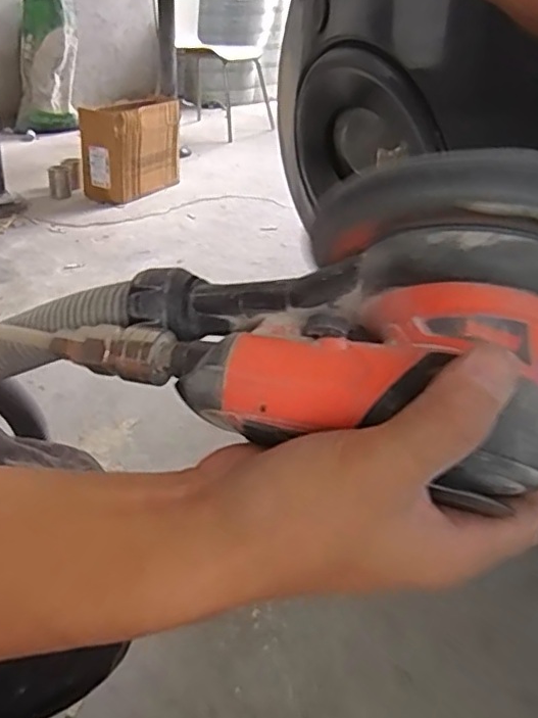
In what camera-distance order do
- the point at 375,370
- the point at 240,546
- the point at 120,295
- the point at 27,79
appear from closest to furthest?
the point at 240,546, the point at 375,370, the point at 120,295, the point at 27,79

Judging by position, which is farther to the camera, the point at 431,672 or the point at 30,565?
the point at 431,672

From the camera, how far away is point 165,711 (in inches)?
23.72

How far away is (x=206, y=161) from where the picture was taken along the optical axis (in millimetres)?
2168

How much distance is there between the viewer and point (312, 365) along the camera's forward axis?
24.9 centimetres

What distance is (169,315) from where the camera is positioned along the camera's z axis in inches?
11.40

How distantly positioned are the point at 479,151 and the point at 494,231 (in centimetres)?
3.2

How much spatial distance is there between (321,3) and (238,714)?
60.8cm

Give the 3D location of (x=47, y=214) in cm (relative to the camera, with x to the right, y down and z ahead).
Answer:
(-62.9, -41.6, 161.3)

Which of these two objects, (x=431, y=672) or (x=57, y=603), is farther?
(x=431, y=672)

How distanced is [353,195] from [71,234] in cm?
140.8

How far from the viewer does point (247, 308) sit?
0.276m

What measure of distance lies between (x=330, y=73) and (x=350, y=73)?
0.094 feet

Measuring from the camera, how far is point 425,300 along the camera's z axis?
23.9cm

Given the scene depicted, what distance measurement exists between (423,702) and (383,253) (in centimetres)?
52.1

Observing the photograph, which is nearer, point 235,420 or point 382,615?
point 235,420

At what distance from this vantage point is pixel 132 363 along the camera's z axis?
0.914ft

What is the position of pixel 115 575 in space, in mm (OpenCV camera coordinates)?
(-53, 71, 221)

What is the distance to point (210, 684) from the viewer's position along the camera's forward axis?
0.624 m

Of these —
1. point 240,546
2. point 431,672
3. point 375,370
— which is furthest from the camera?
point 431,672

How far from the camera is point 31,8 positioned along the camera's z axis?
2244 millimetres

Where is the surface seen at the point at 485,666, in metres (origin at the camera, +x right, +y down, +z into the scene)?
(0.203, 0.280, 0.654)

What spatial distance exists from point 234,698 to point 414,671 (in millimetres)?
172
